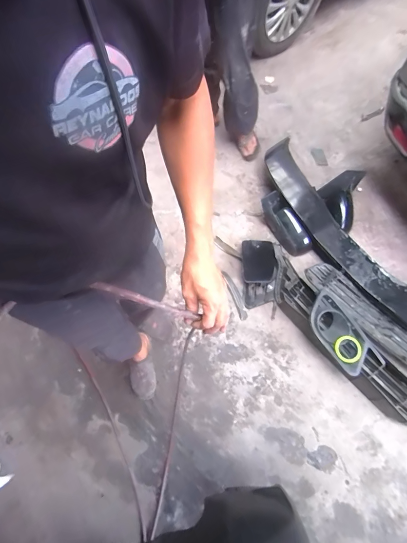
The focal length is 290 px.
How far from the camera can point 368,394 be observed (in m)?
1.135

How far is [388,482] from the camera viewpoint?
1075mm

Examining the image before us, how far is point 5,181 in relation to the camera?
0.723 feet

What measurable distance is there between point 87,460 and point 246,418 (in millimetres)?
621

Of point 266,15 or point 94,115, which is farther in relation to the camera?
point 266,15

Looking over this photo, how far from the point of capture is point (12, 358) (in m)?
1.230

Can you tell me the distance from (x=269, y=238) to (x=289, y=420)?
775 mm

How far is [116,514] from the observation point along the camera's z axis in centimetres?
104.4

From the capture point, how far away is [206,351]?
123.9cm

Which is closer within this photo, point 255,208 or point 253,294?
point 253,294

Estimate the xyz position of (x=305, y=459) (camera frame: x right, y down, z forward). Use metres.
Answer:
(0.391, 0.718, 1.113)

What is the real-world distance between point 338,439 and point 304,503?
256 mm

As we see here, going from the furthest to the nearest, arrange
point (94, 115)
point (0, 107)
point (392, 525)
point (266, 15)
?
point (266, 15) > point (392, 525) > point (94, 115) > point (0, 107)

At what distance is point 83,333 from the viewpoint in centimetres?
71.9

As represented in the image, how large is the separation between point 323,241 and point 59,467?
1397 millimetres

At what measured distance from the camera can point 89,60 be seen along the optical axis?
7.98 inches

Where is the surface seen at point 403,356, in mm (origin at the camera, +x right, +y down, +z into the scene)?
(805, 340, 1156)

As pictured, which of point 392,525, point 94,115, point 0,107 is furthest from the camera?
point 392,525

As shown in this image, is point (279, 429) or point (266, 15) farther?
point (266, 15)

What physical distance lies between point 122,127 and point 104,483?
49.45 inches

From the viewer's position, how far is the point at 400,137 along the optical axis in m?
1.140

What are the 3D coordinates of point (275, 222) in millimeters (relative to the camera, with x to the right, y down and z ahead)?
(329, -225, 1314)

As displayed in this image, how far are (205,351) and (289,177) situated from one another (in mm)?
961
